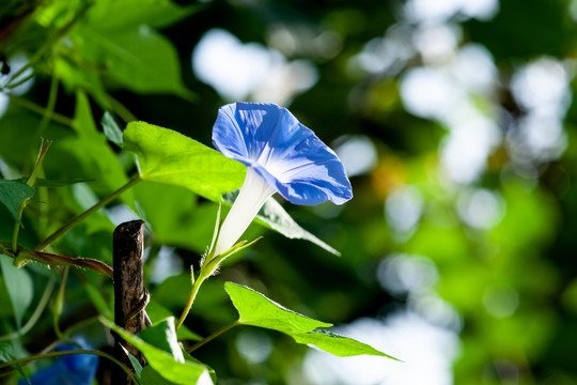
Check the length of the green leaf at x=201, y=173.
10.4cm.
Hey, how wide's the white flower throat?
1.0cm.
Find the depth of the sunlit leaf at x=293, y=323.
40.3cm.
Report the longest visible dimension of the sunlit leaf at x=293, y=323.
7.4cm.
